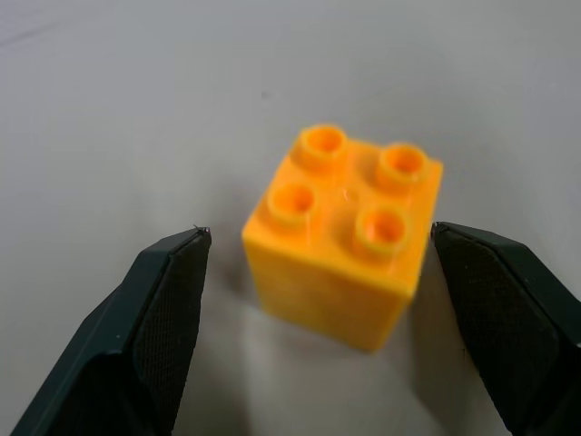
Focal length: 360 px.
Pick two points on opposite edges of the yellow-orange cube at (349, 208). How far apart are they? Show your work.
Real span ≈ 4.5 cm
Opposite edges: (302, 326), (375, 145)
Span in the image = √((375 - 302)² + (326 - 145)²) = 195 px
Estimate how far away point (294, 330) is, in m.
0.089
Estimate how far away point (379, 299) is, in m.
0.068
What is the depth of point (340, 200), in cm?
7.3
